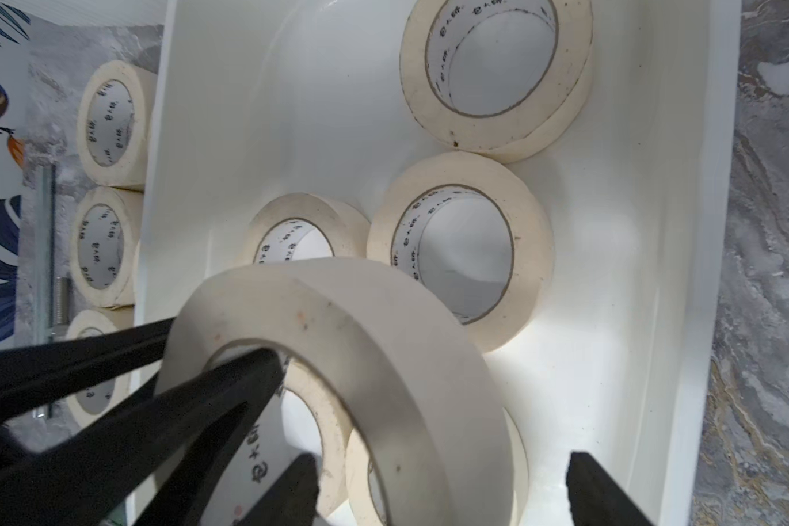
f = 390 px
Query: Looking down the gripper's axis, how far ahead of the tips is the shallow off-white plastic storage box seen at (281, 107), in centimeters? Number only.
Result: 28.8
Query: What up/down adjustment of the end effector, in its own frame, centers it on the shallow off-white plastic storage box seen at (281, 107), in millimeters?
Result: 47 up
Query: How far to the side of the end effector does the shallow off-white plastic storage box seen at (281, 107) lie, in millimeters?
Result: 145 to the left
